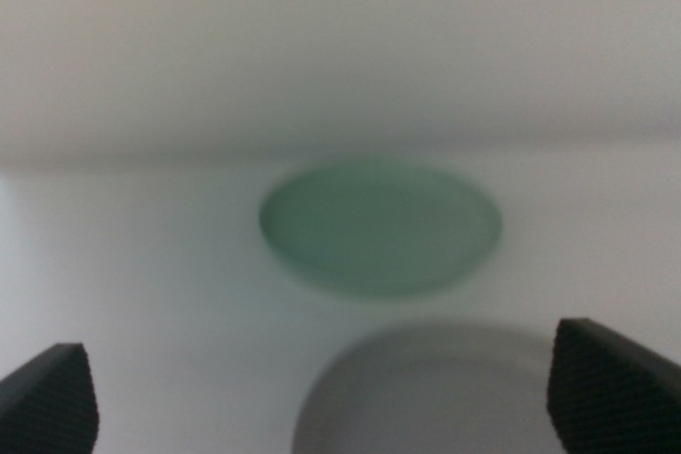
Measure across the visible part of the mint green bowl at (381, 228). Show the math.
Real size ≈ 18.6 cm
Edges: (261, 227), (502, 227)
Apparent size = 502 − 261 = 241 px
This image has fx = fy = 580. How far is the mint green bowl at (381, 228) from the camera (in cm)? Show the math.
Depth = focal length × real size / apparent size = 580 × 18.6 / 241 = 44.8 cm
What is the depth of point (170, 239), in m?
0.452
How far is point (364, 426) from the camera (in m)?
0.314
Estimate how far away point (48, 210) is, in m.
0.488
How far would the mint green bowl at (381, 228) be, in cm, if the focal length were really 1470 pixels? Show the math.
Depth = focal length × real size / apparent size = 1470 × 18.6 / 241 = 113.5 cm
